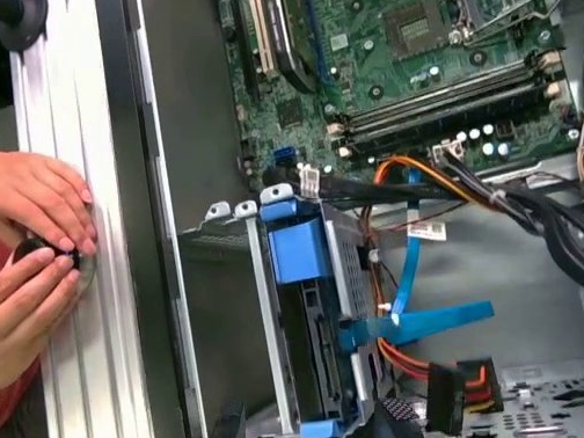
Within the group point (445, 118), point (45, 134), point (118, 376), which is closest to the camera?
point (445, 118)

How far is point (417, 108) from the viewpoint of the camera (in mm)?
344

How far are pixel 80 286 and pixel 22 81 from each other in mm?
270

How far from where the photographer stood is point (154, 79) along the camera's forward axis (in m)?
0.259

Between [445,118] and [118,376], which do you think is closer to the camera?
[445,118]

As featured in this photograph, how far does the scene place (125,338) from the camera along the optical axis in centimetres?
44.9

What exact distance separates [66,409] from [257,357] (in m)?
0.269

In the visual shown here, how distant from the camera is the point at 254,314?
35.1 centimetres

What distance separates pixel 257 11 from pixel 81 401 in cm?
41.6

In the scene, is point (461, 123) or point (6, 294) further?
point (6, 294)

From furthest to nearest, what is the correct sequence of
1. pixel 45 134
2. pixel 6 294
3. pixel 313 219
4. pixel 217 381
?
pixel 45 134
pixel 6 294
pixel 217 381
pixel 313 219

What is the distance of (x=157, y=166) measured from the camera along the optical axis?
245 millimetres

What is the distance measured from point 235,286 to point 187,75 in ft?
0.501

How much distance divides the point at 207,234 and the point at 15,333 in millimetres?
267

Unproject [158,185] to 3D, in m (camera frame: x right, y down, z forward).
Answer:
(-0.071, -0.017, 0.243)

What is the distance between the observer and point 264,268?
0.233 m

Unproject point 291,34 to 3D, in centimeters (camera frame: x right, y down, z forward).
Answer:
(-0.1, -12.5, 31.8)

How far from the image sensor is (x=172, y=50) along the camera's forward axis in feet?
0.985

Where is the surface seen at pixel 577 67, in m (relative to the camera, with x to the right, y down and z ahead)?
(0.196, -0.103, 0.321)

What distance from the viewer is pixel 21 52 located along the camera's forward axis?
55.0cm

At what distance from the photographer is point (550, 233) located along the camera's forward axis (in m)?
0.233

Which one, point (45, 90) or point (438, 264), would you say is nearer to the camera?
point (438, 264)

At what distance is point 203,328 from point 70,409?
0.290 m
